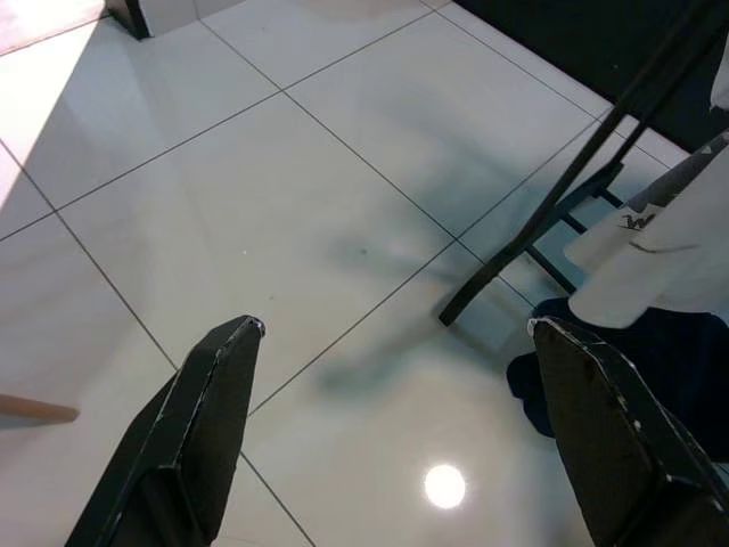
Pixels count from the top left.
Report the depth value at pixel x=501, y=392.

785 millimetres

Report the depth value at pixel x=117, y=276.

809 millimetres

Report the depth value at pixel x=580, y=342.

91 millimetres

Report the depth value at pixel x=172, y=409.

73 millimetres

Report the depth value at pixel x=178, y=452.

66 millimetres

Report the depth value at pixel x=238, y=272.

826 millimetres

